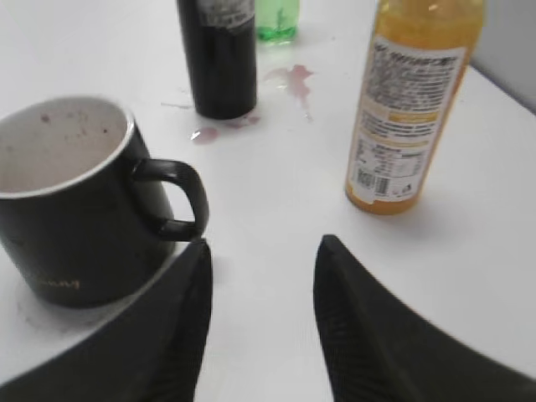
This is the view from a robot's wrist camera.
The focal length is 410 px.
Prompt: What is the two-direction offset between the gripper axis and the juice bottle? Use centimetres.
Response: 7.7 centimetres to the right, 2.6 centimetres up.

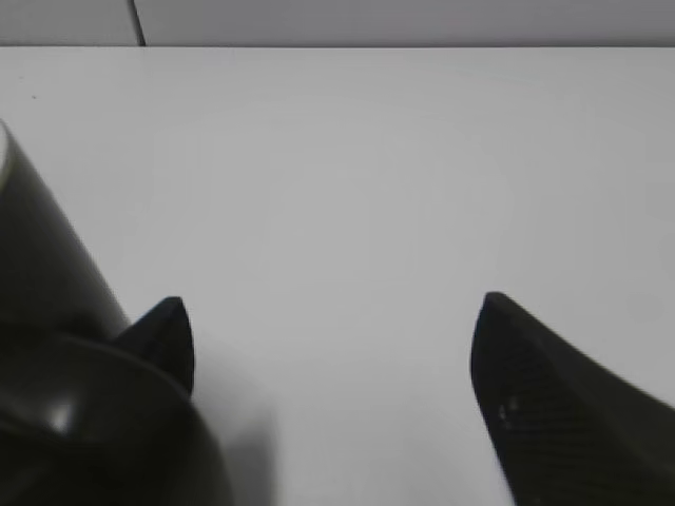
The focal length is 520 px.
Prompt: What is the two-direction offset between the gripper axis and the mug @ 42,286? Use centimetres.
Response: 4.6 centimetres to the left, 3.2 centimetres up.

